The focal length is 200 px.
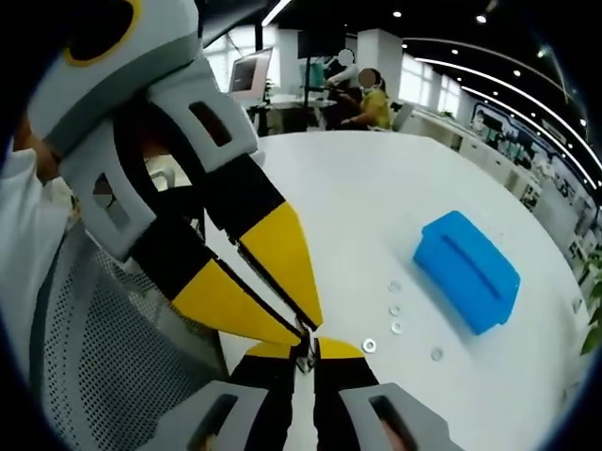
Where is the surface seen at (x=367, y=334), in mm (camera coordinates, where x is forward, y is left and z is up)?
(181, -66, -98)

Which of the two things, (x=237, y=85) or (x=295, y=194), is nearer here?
(x=295, y=194)

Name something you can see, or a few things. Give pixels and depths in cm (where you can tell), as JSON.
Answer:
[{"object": "white table", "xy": [356, 188], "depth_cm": 37.8}, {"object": "blue rectangular plastic container", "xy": [467, 271]}]

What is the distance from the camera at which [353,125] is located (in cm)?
166.3

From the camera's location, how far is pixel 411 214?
1.071 ft

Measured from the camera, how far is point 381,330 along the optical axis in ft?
0.60

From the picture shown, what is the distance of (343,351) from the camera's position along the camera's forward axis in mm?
80

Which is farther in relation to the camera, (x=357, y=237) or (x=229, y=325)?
(x=357, y=237)

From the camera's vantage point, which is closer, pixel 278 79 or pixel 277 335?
pixel 277 335

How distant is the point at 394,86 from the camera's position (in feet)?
9.29

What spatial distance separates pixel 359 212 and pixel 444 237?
15.8cm

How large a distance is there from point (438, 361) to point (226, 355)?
0.739ft

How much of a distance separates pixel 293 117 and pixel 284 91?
1.95 meters

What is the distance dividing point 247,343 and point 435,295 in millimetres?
232

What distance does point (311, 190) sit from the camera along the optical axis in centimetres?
36.6

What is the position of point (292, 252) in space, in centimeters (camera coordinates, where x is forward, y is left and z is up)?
(6.4, 0.4, -0.4)

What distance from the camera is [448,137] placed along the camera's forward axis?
2.46m

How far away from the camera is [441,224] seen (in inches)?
9.53
